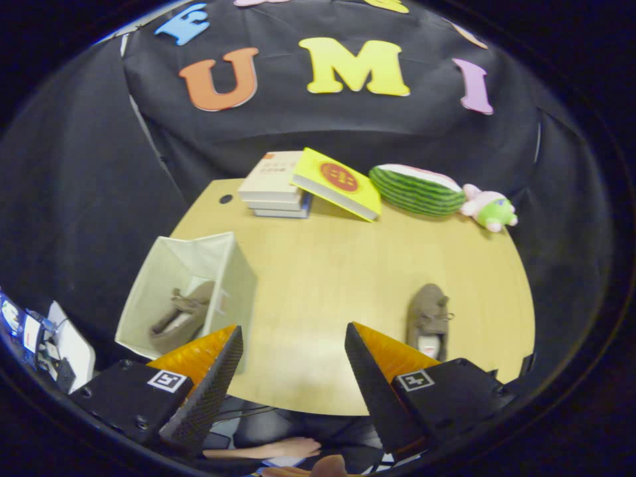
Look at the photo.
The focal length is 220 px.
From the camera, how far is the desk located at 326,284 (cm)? 46.8 centimetres
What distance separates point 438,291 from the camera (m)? 0.384 metres
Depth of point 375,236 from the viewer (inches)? 22.3 inches
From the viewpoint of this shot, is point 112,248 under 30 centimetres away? no
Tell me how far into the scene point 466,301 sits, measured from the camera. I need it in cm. 40.0 centimetres
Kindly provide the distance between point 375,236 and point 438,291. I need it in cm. 24.0 centimetres
